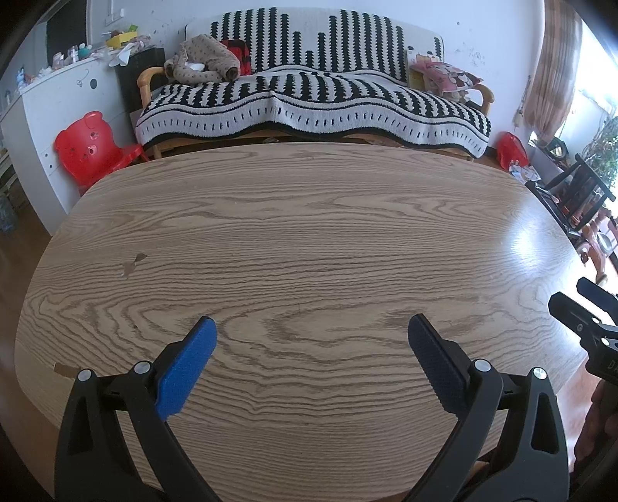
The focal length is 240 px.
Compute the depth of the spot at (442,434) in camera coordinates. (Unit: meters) Estimated at 0.138 m.
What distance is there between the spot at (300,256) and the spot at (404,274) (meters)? Straight line: 0.120 m.
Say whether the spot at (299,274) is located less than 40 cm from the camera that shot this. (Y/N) Y
